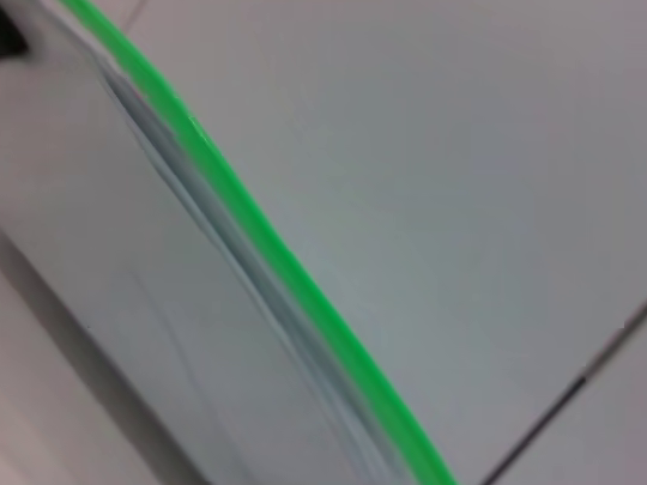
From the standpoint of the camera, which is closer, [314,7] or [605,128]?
[605,128]

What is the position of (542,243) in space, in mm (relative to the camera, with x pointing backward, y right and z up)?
(-345, 104, -1)

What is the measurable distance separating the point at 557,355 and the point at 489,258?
5.6cm

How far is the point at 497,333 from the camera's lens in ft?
1.16

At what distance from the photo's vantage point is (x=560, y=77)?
1.146 feet

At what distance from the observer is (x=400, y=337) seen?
1.248 feet

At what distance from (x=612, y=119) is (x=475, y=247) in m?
0.09

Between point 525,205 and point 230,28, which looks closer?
point 525,205

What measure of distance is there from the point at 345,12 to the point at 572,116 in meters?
0.15

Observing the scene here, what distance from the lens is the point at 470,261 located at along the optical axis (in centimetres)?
36.4

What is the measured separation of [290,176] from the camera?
1.442 ft

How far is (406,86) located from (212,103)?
14.3cm

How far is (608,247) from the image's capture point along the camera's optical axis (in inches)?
12.97

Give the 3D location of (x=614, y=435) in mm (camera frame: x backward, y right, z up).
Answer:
(-326, 129, -86)

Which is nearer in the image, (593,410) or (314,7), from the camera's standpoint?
(593,410)

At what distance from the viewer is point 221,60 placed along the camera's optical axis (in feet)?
1.57

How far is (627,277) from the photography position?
0.32 m
